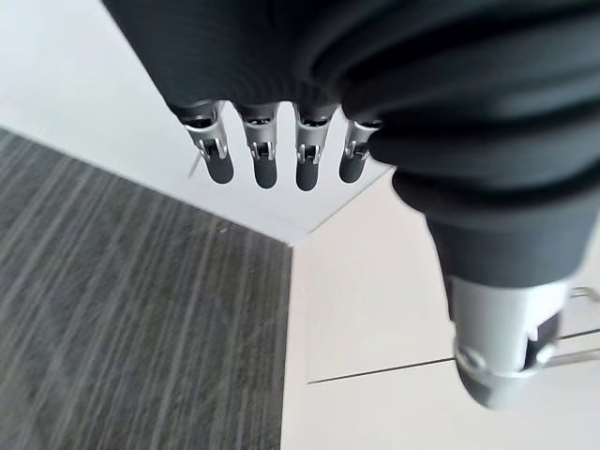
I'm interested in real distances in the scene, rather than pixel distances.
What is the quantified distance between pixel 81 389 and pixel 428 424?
52.9 cm

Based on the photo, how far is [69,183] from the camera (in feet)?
1.950

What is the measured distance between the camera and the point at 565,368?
27.1 cm

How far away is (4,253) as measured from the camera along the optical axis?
488 mm

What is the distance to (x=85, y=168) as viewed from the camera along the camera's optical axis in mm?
627

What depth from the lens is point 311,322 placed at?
684 mm

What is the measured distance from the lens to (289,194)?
0.713 meters

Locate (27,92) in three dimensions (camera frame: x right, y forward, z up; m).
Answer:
(-0.512, 0.527, 0.277)

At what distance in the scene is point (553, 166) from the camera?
45 millimetres

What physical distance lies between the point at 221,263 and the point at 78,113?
41.0cm

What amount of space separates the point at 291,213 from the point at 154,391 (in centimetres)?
48.4

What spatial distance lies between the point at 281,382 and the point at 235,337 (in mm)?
148

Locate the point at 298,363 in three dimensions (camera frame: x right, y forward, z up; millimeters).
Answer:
(-16, 672, -281)

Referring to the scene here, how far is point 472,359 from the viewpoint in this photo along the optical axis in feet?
0.217

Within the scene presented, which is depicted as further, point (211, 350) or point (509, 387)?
point (211, 350)

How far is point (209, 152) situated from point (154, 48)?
0.259ft

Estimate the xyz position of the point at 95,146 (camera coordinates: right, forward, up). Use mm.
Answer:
(-441, 610, 200)

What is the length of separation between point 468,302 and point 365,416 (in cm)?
48.5

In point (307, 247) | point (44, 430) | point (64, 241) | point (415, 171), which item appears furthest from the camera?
point (307, 247)

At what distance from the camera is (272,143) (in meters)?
0.155

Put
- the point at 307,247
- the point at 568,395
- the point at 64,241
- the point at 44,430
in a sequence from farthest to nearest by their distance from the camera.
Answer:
the point at 307,247 > the point at 64,241 > the point at 44,430 > the point at 568,395

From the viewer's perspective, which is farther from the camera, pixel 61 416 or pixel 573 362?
pixel 61 416

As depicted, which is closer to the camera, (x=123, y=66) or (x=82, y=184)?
(x=123, y=66)
